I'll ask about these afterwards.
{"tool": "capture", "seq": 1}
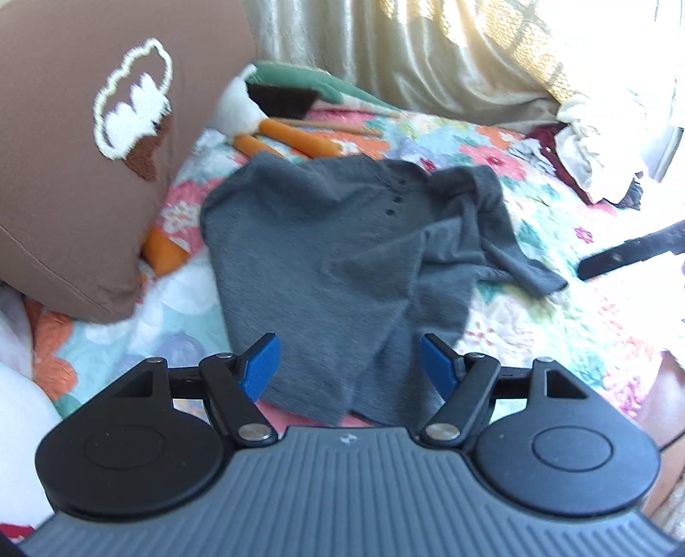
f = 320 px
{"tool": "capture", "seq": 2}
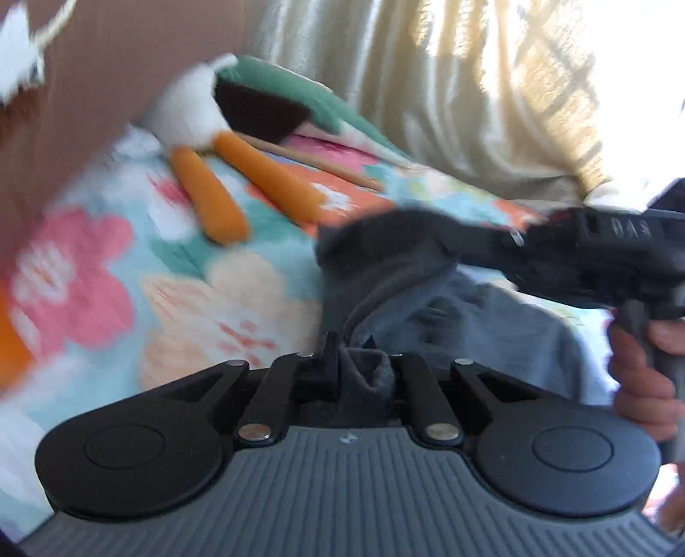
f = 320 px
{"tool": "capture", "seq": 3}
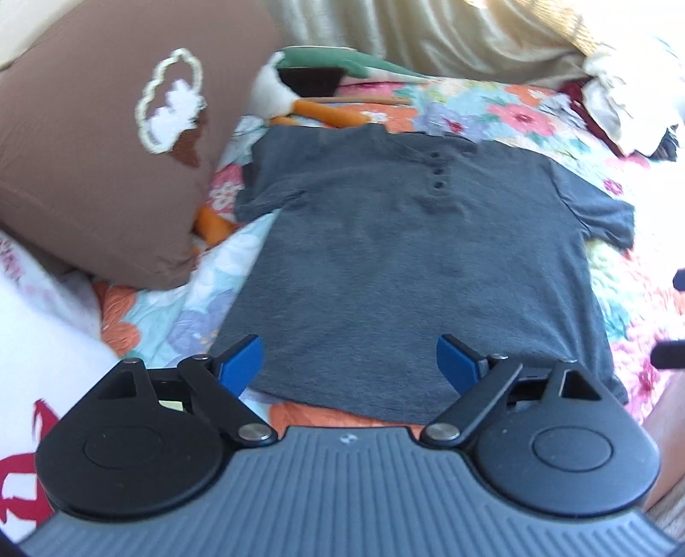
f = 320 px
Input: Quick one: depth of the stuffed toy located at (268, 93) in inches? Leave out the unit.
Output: 20.7
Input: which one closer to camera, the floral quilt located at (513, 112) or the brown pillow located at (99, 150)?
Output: brown pillow
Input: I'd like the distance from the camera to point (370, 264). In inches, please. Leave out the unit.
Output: 14.0
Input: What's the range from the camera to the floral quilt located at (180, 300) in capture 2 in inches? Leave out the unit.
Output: 7.9
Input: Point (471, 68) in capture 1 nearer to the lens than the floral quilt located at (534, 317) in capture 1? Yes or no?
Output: No
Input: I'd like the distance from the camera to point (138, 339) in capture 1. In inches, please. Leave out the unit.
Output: 9.3
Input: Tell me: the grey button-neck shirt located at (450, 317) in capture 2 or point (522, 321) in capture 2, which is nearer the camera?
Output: grey button-neck shirt located at (450, 317) in capture 2
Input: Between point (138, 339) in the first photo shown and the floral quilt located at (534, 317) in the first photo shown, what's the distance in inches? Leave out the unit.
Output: 16.6
